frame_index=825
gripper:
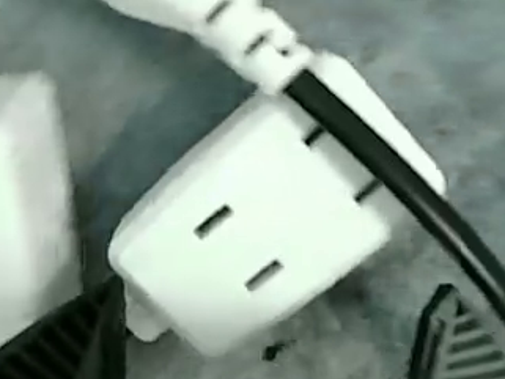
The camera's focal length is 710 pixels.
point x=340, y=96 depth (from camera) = 10.4 centimetres.
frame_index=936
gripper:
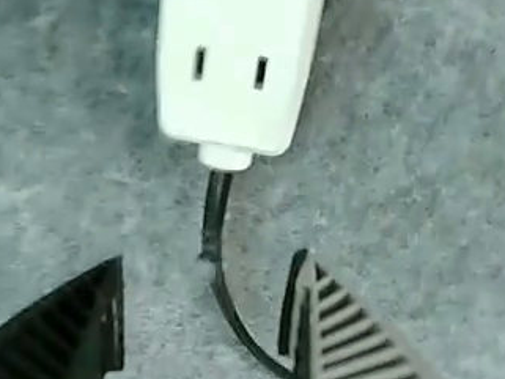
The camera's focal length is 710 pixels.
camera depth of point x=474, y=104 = 17.2 centimetres.
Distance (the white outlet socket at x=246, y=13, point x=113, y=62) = 3.3 centimetres.
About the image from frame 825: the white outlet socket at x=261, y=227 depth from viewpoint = 11.3 centimetres.
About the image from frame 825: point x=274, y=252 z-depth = 11.5 centimetres.
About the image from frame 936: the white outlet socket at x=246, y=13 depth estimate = 13.4 centimetres.
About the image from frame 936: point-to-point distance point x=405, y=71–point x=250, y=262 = 5.9 centimetres.
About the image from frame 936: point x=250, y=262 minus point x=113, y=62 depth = 3.2 centimetres.
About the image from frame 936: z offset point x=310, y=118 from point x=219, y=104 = 2.2 centimetres.
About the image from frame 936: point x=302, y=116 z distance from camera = 16.4 centimetres.
